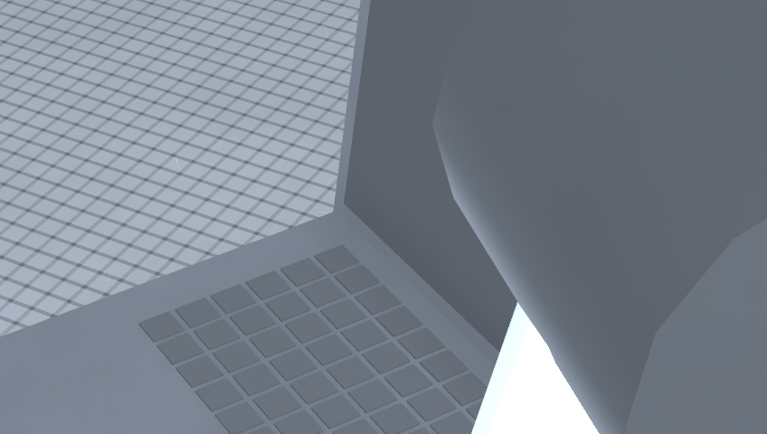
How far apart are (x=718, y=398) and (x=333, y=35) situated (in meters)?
0.81

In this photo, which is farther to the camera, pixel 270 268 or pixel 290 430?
pixel 270 268

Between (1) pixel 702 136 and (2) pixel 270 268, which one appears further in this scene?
(2) pixel 270 268

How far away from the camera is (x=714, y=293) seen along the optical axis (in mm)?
357

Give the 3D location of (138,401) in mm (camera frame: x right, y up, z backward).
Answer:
(-109, -82, -896)

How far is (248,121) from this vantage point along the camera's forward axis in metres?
1.10

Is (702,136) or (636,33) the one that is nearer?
(702,136)

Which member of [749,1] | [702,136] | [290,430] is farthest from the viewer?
[290,430]

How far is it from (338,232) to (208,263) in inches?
2.64

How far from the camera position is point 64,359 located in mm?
921

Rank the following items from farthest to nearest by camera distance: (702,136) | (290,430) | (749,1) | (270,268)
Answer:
(270,268) → (290,430) → (749,1) → (702,136)

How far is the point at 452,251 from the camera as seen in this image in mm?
923

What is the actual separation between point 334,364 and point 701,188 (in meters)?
0.56

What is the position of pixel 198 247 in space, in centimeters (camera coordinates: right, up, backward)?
(-9.3, -1.5, -100.8)

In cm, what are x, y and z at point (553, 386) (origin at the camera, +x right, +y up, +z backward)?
(3.6, -3.5, -41.9)

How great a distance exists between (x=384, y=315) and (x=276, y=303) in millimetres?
52

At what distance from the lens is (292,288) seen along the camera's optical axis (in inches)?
37.79

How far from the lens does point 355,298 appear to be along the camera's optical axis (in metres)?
0.95

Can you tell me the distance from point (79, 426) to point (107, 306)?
0.08 meters

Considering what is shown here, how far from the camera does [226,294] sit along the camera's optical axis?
95.6cm

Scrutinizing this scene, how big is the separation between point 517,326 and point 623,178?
0.211 ft

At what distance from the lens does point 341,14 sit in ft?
3.90

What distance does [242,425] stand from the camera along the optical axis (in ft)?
2.89
